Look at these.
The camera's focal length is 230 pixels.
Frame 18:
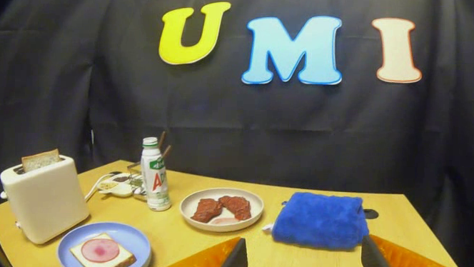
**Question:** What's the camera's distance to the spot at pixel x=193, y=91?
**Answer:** 88.5 cm

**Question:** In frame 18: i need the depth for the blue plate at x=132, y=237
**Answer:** 40.8 cm

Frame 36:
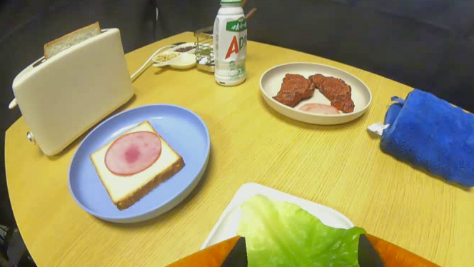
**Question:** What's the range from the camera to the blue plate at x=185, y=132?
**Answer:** 33.4 cm

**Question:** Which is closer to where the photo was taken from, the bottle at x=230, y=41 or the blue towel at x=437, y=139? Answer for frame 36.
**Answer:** the blue towel

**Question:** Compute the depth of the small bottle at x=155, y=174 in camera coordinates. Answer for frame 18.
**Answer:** 56.1 cm

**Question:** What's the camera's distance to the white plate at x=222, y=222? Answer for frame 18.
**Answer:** 50.1 cm

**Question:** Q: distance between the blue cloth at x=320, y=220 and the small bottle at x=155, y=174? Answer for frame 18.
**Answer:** 40.8 cm

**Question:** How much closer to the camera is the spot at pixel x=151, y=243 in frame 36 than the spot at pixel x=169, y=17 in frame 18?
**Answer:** 71.6 cm

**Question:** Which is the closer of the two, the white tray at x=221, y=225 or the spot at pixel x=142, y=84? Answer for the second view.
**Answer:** the white tray at x=221, y=225

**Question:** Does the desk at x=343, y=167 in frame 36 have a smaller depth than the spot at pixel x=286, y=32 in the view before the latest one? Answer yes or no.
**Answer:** yes

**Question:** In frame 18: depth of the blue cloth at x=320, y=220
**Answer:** 40.3 cm

